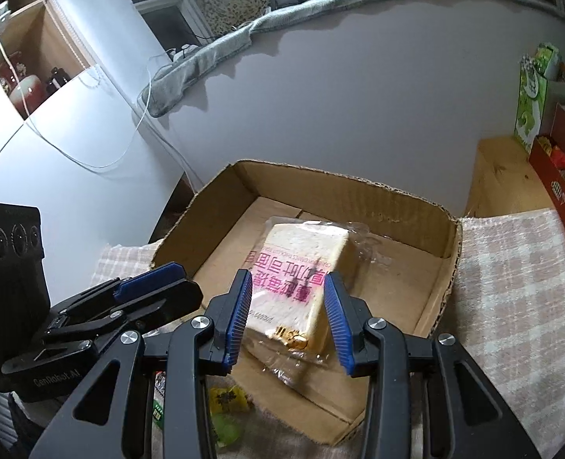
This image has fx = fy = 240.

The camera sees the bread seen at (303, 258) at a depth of 190 mm.
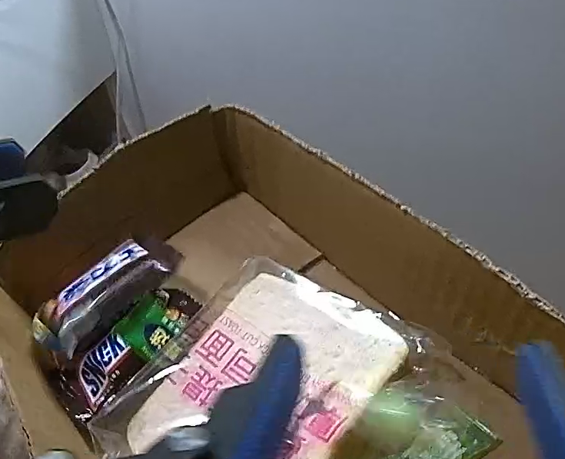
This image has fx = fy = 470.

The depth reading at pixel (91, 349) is 207 mm.
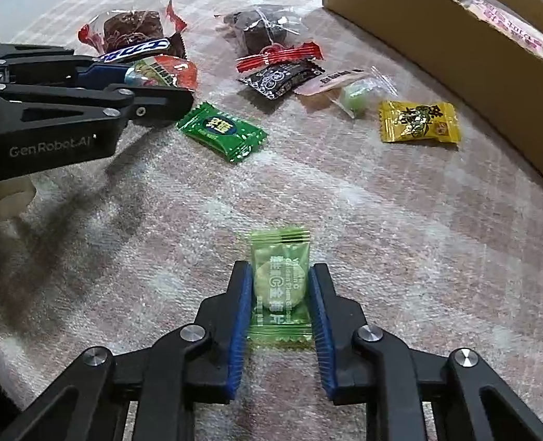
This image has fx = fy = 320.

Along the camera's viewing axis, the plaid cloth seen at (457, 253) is 130 mm out.
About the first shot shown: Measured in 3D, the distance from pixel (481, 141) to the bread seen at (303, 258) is 674 mm.
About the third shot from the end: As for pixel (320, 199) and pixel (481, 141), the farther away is pixel (481, 141).
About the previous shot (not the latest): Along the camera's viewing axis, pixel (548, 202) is 593 mm out.
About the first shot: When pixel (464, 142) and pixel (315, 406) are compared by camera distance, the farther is pixel (464, 142).
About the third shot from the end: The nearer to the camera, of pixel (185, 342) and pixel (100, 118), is pixel (185, 342).
